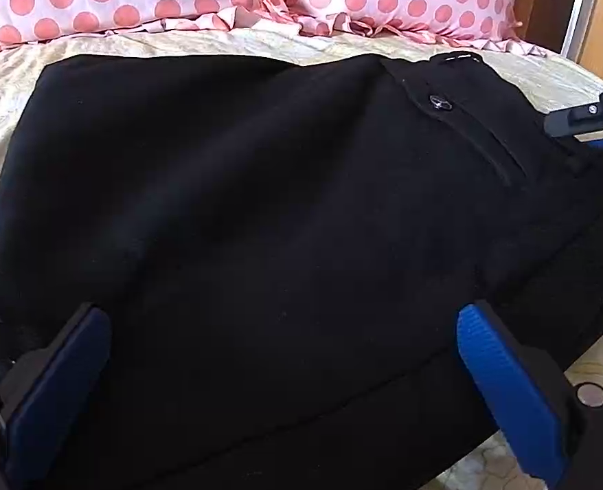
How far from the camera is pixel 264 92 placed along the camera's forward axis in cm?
21.7

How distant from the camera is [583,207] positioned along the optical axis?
0.188 meters

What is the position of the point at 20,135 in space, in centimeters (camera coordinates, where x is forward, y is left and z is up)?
(15.2, 12.4, 4.4)

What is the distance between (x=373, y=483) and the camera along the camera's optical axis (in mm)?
98

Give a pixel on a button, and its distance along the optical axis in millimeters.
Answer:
(439, 102), 227 millimeters

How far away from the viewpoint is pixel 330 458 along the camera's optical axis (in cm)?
10.2

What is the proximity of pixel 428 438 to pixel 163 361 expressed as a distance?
3.07 inches

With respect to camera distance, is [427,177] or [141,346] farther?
[427,177]

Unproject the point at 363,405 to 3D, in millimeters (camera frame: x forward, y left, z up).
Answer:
(114, -18, -46)

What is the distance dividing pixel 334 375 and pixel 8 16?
0.455m

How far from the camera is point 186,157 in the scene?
171mm

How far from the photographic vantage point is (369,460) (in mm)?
103

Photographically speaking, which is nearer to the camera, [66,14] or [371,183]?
[371,183]

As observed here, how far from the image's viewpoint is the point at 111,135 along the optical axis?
16.4 centimetres

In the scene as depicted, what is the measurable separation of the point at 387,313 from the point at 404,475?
5.5 centimetres

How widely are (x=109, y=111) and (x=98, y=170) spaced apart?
0.035m

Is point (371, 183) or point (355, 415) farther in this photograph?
point (371, 183)

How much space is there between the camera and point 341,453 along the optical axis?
0.338 ft
